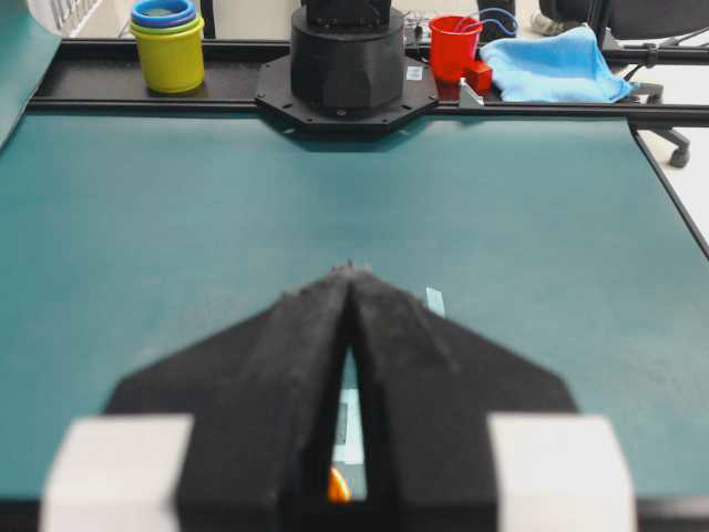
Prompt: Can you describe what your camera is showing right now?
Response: I see a teal tabletop beyond my dark gripper fingers, with a black robot base, stacked cups, a red cup and a light blue cloth along the far edge, and an office chair behind.

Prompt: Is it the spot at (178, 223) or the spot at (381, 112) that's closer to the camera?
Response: That would be the spot at (178, 223).

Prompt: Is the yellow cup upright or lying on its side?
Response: The yellow cup is standing upright.

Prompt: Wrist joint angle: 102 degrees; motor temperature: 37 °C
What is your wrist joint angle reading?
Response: My wrist joint angle reads 102 degrees.

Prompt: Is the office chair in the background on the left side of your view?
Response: No, the office chair is on the right side.

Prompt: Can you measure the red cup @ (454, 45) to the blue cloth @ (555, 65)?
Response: 151 millimeters

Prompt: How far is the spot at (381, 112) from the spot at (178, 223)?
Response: I get 242 millimeters.

